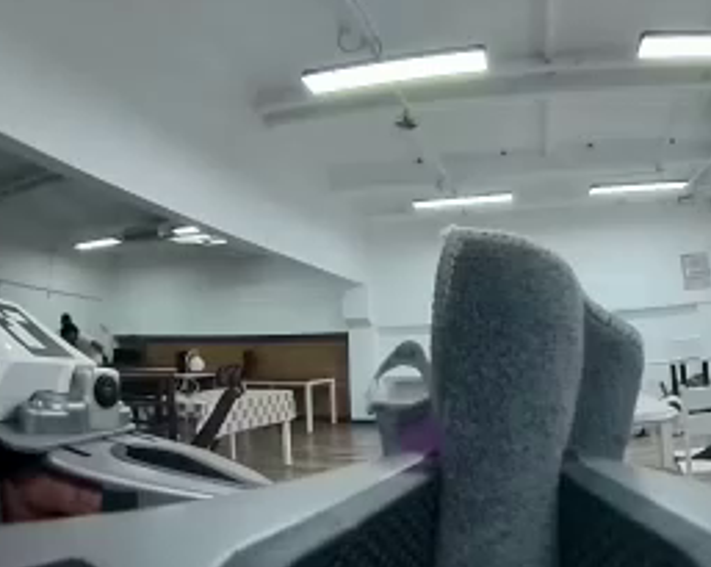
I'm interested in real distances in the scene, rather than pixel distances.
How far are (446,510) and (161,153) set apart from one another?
3.786m

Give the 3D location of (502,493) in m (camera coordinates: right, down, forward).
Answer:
(0.031, 0.050, 0.088)

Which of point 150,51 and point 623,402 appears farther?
point 150,51

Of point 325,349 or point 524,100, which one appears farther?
point 325,349

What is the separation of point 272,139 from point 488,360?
4836 mm

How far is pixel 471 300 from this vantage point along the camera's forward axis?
9.9cm

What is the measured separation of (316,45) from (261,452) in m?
4.106

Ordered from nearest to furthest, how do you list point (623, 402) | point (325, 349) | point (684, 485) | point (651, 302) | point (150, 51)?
point (684, 485) → point (623, 402) → point (150, 51) → point (651, 302) → point (325, 349)

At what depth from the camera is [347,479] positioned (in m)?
0.091

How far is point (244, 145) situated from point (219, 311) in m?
3.095

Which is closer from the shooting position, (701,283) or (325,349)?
(701,283)

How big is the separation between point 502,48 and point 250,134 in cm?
260.6

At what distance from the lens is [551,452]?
8.9 centimetres

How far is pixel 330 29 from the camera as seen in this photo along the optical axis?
319.7 centimetres

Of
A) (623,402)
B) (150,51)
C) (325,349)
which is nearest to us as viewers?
(623,402)

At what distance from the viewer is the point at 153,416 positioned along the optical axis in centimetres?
328.8

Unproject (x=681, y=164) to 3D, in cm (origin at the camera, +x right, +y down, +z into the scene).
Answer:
(401.4, -151.7, 399.8)

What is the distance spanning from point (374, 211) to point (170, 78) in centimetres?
350.6

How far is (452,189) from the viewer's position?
5289 mm

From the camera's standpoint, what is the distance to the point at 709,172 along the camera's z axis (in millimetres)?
3847

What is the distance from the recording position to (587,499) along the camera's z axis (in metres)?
0.077

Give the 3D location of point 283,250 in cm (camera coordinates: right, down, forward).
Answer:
(-78.2, -35.2, 471.7)

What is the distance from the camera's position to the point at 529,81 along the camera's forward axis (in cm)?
320.1
